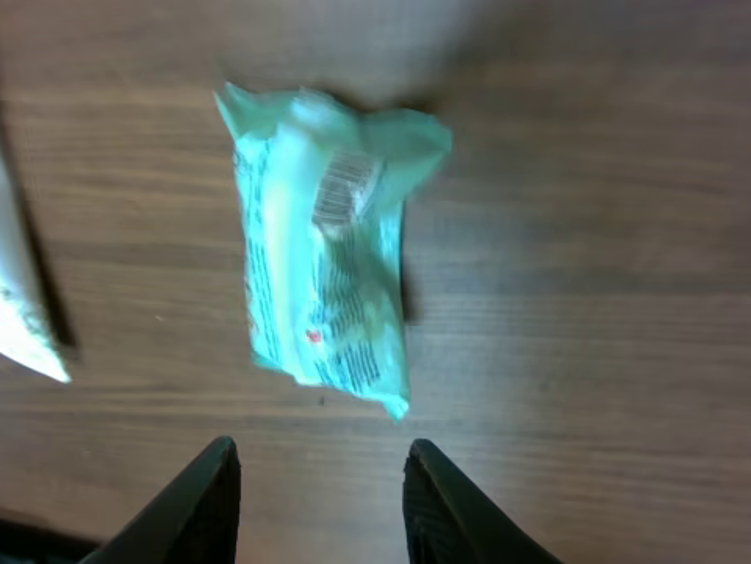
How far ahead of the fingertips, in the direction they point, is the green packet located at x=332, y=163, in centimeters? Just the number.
9.5
